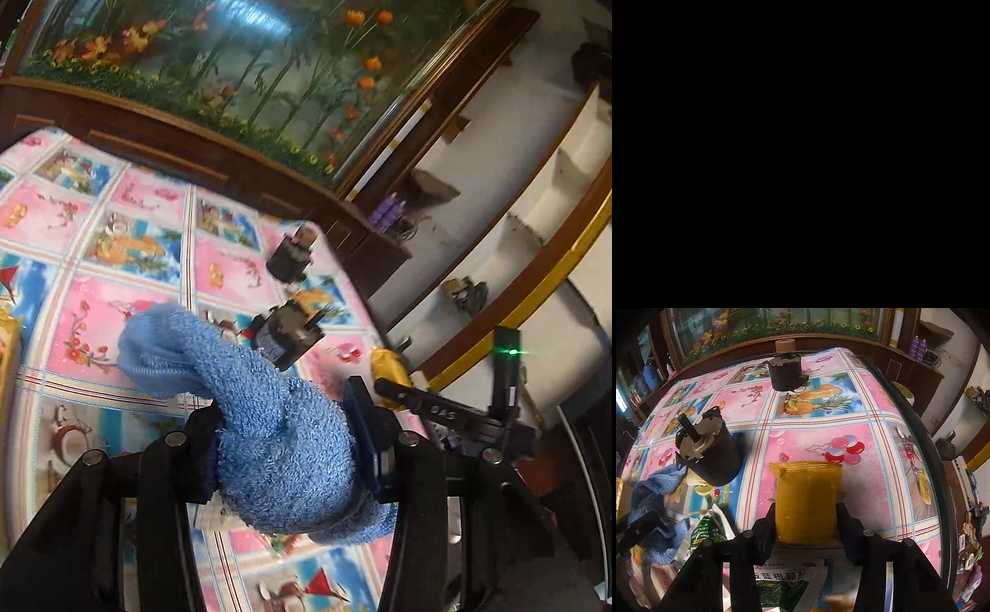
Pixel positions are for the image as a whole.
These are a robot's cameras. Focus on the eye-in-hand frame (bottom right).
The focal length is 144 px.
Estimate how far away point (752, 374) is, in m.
0.279
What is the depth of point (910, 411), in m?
0.196
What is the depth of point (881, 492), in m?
0.123
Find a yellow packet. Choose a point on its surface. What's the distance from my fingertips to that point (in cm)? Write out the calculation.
Where the fingertips would meet: pixel (808, 508), depth ≈ 12.9 cm
Yellow packet: pixel (807, 502), depth ≈ 10.0 cm
Ahead = object depth - fingertip depth = 10.0 - 12.9 = -2.9 cm
Right of the fingertips ≈ -0.1 cm
Down from the fingertips ≈ -1.3 cm
Distance = √(ahead² + right² + down²) = √((-2.9)² + (-0.1)² + (-1.3)²) = 3.2 cm
